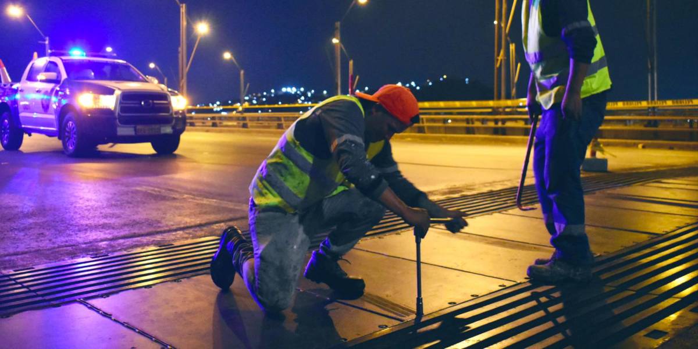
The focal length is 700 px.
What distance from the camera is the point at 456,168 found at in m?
11.3

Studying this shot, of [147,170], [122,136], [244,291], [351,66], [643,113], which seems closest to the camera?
[244,291]

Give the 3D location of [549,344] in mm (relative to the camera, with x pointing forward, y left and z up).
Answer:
(3045, -872, -738)

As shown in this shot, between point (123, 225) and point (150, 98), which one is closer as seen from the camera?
point (123, 225)

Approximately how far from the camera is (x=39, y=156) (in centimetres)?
1330

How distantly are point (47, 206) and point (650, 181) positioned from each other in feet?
23.3

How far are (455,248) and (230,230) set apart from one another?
1729 millimetres

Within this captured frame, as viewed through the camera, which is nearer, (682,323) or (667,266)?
(682,323)

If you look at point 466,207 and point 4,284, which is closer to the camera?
point 4,284

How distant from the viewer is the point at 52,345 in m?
3.04

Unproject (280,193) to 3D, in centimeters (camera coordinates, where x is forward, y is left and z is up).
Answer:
(363, 35, -10)

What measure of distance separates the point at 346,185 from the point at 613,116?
54.1 ft

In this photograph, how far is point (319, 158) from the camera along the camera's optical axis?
3609 millimetres

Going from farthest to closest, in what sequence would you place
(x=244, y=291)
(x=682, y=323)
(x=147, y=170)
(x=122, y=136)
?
1. (x=122, y=136)
2. (x=147, y=170)
3. (x=244, y=291)
4. (x=682, y=323)

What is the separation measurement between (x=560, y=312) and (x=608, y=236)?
204 cm

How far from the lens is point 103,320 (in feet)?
11.2

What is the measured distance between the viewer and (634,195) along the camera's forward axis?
7605 millimetres

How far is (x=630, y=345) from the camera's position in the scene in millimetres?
3016

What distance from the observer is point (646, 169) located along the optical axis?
35.9ft

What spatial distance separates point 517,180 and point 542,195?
5358 mm

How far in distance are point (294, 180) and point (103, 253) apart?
205cm

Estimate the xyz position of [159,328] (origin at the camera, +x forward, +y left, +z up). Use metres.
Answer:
(3.29, 0.89, -0.72)

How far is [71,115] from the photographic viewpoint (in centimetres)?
1268
